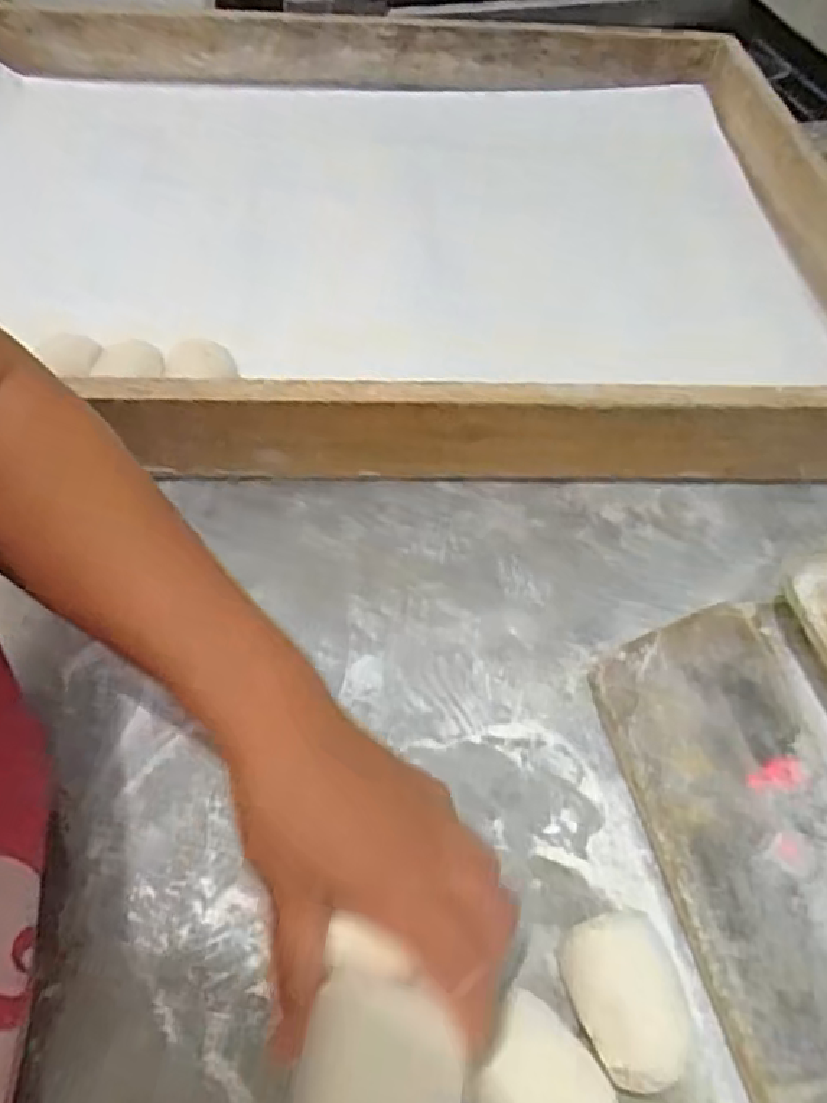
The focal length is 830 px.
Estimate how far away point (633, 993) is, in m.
0.33
